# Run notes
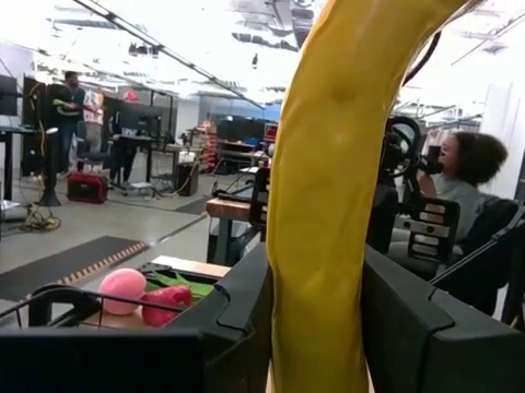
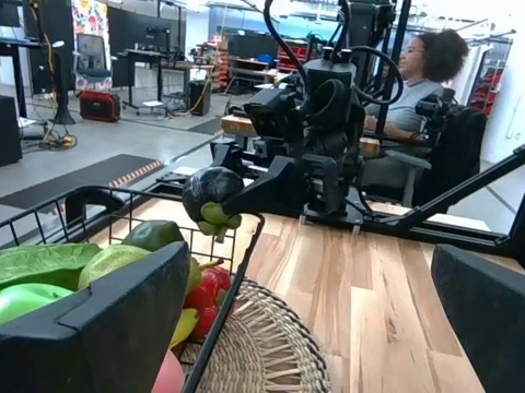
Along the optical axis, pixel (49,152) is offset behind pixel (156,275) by 337 cm.
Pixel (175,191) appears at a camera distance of 76 cm.
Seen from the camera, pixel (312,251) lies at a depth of 59 cm.
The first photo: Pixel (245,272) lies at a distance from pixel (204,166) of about 580 cm.
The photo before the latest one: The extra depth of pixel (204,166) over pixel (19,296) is 345 cm.
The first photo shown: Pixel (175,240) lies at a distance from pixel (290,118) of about 378 cm.
